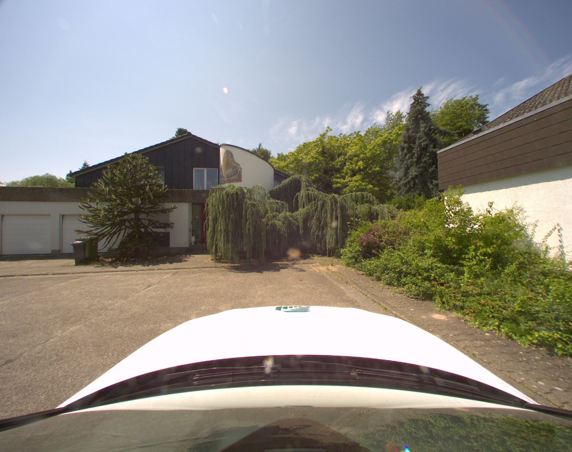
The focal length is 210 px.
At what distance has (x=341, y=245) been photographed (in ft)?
31.8

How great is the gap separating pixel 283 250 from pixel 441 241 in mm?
6141

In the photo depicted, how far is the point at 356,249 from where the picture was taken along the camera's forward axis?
7.07 metres

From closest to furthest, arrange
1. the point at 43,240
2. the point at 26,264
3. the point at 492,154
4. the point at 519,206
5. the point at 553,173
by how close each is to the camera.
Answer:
the point at 553,173 < the point at 519,206 < the point at 492,154 < the point at 26,264 < the point at 43,240

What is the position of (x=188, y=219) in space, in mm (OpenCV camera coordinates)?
(-5858, -316, 12390)

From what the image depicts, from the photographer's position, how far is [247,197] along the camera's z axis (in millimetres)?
8731

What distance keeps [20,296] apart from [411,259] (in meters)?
9.68

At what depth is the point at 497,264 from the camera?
435cm

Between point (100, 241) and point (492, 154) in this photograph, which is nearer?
point (492, 154)

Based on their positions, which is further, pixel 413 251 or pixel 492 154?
pixel 492 154

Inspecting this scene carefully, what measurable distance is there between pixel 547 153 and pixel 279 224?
8214 mm

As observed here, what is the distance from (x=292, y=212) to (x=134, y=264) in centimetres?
798

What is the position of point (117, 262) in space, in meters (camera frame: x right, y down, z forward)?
(-8.16, 1.78, 10.14)

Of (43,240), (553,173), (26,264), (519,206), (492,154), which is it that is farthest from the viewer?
(43,240)

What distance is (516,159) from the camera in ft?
18.3

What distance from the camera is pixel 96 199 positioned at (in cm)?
1155

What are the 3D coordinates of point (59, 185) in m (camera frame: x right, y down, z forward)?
(-76.81, -13.00, 71.22)

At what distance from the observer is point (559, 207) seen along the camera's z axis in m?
5.18

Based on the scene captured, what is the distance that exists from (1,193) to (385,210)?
62.9 ft

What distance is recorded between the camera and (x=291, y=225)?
10.4m

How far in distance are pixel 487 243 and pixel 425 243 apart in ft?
4.40

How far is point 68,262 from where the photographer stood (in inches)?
401

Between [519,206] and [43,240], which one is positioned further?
[43,240]
